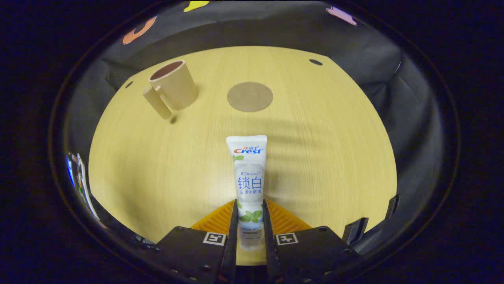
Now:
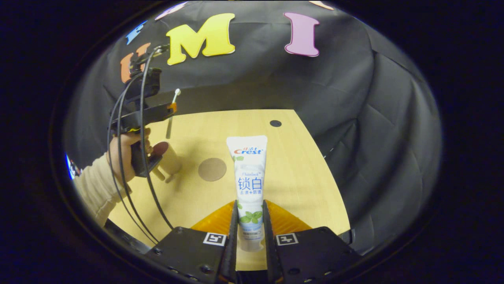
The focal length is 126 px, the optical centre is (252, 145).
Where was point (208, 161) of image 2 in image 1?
[246, 88]
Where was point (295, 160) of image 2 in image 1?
[351, 102]
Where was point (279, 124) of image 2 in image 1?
[320, 63]
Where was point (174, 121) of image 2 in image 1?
[186, 58]
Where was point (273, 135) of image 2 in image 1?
[321, 72]
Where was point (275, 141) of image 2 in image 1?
[325, 78]
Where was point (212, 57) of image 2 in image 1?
out of view
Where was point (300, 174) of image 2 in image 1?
[360, 118]
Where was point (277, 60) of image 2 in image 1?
out of view
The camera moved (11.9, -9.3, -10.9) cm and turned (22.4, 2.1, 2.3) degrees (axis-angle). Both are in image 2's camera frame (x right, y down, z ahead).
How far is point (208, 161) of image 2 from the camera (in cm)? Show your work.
Same point in image 1: (246, 88)
Lens distortion: too large to triangulate
Depth ~ 39.6 cm
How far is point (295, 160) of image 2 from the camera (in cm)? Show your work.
Same point in image 1: (351, 102)
Lens distortion: too large to triangulate
Depth ~ 40.2 cm
